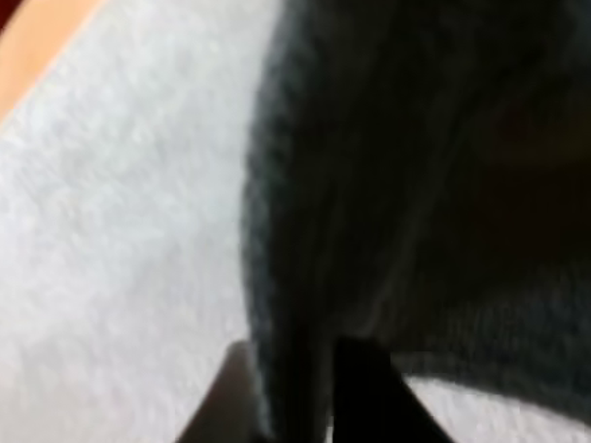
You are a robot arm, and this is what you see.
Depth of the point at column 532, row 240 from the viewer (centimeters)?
The point at column 532, row 240 sits about 22.4 centimeters away.
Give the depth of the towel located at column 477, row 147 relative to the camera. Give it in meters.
0.233 meters.
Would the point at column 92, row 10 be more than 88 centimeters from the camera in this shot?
No
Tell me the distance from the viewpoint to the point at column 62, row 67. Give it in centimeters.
The depth is 46.5 centimeters.
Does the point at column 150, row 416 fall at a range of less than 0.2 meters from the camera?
No
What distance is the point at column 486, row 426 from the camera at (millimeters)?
Somewhere near 241 millimeters.
